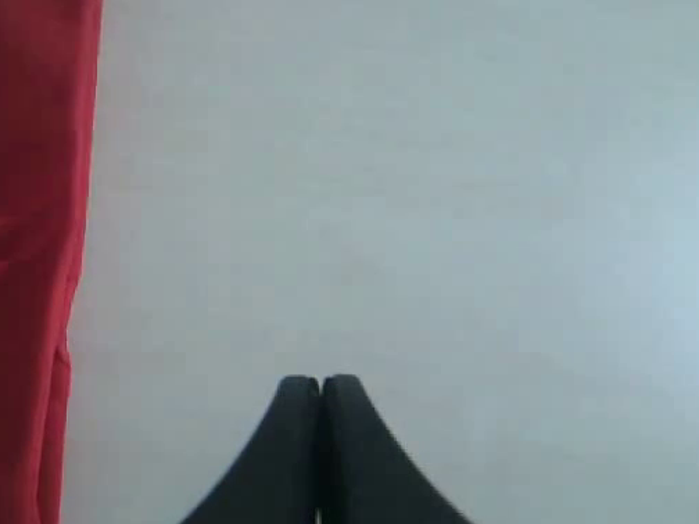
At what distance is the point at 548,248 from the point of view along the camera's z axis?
0.259 meters

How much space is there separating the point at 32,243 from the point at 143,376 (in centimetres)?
5.5

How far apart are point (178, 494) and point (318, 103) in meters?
0.139

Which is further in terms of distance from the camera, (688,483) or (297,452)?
(688,483)

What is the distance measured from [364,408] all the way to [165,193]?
0.459ft

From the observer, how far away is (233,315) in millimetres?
229

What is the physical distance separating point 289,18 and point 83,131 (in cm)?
7.7

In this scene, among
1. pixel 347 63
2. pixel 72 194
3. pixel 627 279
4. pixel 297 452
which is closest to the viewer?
pixel 297 452

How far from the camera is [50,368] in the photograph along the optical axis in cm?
20.8

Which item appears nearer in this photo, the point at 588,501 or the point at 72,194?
the point at 72,194

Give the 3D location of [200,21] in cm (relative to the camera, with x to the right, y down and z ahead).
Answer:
(-4.9, -7.8, 21.9)

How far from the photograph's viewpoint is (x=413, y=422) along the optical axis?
9.84 inches

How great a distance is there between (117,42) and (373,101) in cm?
8.7

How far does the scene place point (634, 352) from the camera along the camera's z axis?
0.891 ft

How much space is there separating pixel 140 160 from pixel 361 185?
75 millimetres

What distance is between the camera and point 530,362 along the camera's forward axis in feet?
0.854

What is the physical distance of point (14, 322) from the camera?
0.201 metres

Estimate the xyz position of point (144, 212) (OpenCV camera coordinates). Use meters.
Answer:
(-0.066, -0.016, 0.219)

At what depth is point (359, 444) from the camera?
0.301 ft

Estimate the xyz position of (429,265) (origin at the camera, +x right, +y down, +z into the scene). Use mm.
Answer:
(29, 1, 247)

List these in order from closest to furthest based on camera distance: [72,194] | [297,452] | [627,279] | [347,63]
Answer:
[297,452] < [72,194] < [347,63] < [627,279]

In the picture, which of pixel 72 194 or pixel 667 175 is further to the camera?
pixel 667 175

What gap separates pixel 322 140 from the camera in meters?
0.233
